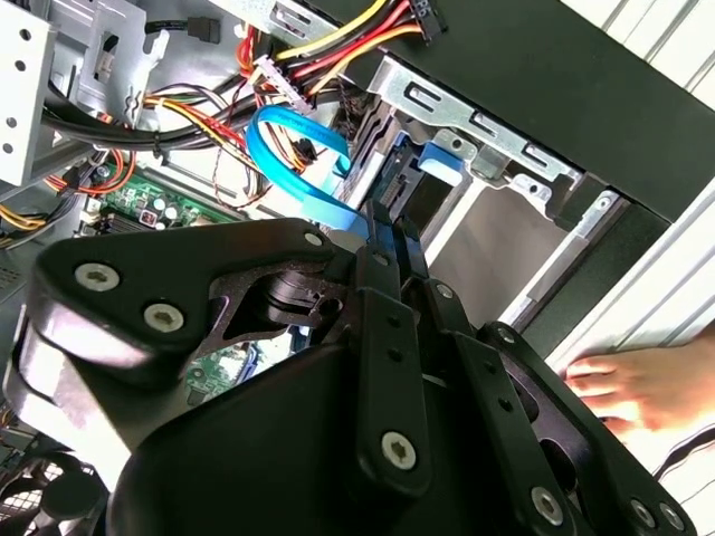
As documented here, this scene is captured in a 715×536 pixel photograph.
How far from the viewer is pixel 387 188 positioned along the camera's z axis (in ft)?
0.581

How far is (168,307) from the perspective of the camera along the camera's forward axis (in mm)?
72

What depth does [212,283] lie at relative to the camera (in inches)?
3.25

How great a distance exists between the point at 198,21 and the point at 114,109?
0.079 metres

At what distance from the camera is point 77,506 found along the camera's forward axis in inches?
12.54

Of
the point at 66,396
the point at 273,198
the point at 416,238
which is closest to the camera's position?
the point at 66,396

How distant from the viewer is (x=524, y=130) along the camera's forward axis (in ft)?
0.470

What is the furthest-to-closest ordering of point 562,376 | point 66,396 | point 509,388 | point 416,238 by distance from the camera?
1. point 562,376
2. point 416,238
3. point 509,388
4. point 66,396

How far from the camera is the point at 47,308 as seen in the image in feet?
0.214

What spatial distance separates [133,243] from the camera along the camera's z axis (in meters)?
0.081

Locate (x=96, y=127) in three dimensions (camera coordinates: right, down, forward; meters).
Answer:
(-0.136, -0.072, 0.229)

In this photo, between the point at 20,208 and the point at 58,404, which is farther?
the point at 20,208

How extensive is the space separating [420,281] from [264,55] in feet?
0.264

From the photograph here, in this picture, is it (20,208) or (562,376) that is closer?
(20,208)

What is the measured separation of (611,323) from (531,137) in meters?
0.318

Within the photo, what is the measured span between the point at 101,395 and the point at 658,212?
17.8cm

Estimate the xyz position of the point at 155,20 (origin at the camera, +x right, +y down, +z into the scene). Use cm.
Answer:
(-12.4, -15.2, 27.0)

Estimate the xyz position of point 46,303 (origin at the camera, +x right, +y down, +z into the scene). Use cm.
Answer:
(-4.6, 0.6, 6.5)

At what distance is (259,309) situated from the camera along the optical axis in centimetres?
11.1

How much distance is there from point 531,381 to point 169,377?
3.31 inches

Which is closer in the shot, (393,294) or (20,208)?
(393,294)

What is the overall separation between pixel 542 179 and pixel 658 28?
0.718 feet

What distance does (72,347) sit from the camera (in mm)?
67
